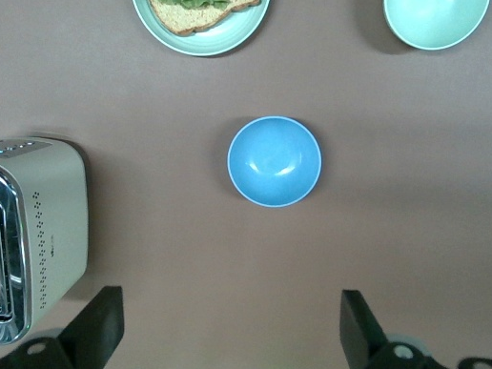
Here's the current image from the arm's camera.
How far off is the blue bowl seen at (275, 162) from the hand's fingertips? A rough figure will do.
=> about 43 cm
